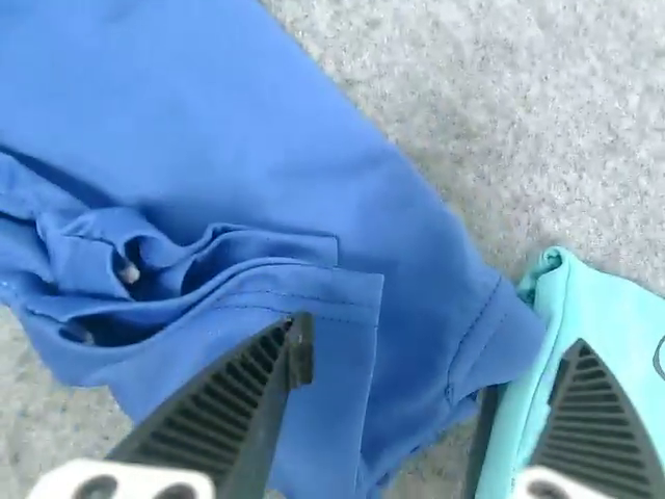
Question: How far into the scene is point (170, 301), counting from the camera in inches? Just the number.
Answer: 5.5

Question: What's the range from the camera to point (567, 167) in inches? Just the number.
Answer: 8.9

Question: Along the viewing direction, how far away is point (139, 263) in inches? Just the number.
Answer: 5.8

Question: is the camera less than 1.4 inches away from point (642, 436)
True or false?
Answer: false

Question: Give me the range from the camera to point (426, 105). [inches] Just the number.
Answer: 8.0

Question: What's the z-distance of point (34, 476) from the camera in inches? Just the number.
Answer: 6.1

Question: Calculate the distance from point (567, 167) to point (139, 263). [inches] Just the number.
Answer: 7.7

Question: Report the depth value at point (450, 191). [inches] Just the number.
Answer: 8.1

